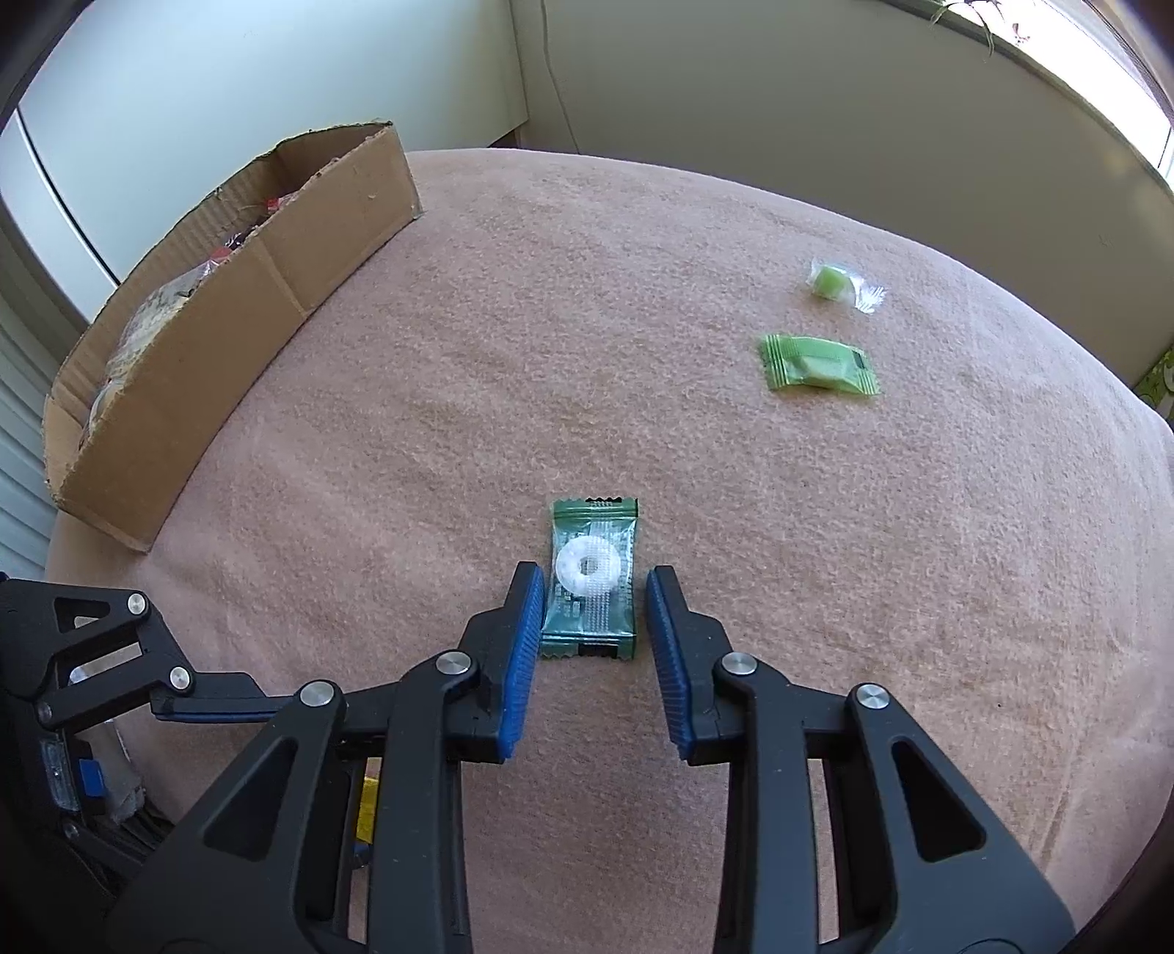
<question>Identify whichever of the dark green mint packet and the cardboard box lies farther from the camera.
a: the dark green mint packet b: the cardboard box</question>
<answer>b</answer>
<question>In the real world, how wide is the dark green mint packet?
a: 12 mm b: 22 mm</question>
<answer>b</answer>
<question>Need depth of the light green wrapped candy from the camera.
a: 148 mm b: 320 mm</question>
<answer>a</answer>
